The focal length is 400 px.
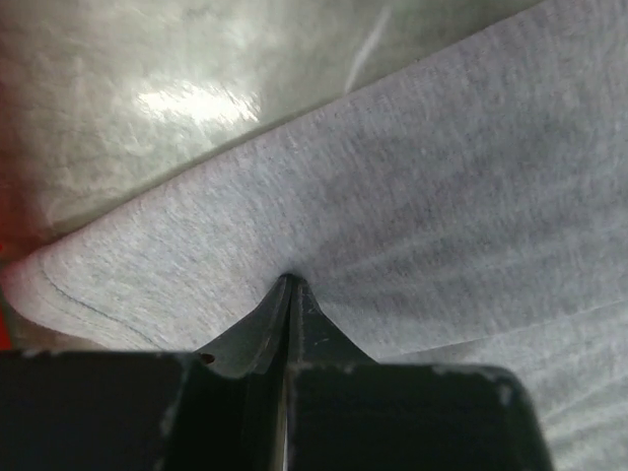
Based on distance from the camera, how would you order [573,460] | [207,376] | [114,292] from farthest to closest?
[573,460], [114,292], [207,376]

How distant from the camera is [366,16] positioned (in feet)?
0.328

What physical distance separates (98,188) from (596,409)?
0.230 metres

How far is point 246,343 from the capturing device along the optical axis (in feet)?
0.278

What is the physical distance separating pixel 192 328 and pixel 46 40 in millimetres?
108

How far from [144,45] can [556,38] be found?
107mm

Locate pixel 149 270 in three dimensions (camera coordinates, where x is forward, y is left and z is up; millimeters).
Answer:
(144, 60, -13)

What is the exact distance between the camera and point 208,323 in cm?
15.8

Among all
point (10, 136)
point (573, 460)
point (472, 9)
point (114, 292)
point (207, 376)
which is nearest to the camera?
point (207, 376)

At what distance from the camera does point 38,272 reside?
0.148 meters

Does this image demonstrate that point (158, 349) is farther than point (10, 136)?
Yes

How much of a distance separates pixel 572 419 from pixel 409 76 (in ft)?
0.595

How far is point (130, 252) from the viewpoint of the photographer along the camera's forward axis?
14.1 cm

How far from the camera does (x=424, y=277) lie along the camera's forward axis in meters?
0.139

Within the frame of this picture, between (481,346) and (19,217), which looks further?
(481,346)

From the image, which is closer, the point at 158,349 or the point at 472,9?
the point at 472,9

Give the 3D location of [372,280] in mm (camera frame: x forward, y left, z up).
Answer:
(141, -21, -16)

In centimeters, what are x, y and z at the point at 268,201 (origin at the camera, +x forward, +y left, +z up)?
(12.9, 1.5, 1.1)

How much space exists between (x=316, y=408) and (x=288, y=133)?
97mm

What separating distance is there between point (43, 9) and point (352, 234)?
0.349 ft

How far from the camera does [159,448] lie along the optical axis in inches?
1.23

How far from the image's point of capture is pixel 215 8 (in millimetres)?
100

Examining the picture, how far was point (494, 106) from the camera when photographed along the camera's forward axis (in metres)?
0.109
